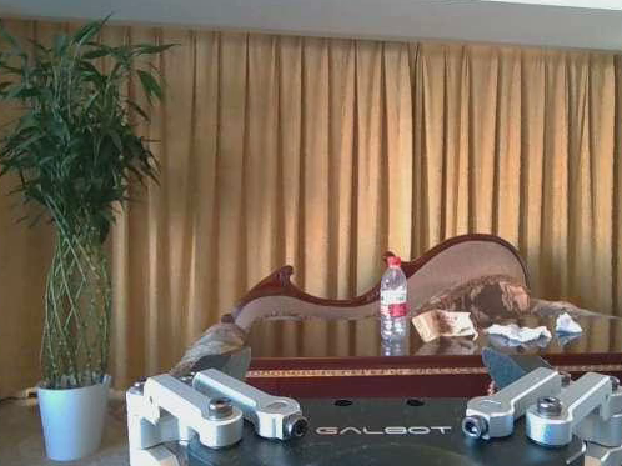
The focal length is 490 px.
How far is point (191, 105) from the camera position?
10.476ft

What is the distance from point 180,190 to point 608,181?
2.919 metres

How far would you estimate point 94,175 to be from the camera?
7.931 ft

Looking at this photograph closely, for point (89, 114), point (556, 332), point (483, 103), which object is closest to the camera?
point (556, 332)

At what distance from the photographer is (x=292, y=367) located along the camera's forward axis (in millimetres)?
1054

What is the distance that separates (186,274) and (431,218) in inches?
64.85

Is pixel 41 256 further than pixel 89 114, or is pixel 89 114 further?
pixel 41 256

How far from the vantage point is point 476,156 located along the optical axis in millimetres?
3323

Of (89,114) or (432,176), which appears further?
(432,176)

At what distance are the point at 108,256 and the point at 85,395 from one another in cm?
100.0

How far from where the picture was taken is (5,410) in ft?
9.847

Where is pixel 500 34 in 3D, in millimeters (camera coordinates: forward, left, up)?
(2951, -1157, 1216)

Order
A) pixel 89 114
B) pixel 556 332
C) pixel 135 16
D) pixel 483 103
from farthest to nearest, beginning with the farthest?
pixel 483 103, pixel 135 16, pixel 89 114, pixel 556 332

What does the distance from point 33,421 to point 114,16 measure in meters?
2.341

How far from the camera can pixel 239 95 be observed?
3.209 m

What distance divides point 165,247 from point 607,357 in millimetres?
2648

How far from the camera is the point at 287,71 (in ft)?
10.585

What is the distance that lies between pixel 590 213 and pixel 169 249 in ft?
9.469

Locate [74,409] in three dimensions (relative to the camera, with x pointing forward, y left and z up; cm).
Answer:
(235.7, 110.8, -82.8)

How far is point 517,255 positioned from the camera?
2736mm

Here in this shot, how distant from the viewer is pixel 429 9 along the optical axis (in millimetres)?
2618

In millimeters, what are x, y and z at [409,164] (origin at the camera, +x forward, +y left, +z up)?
(3226, -649, 453)
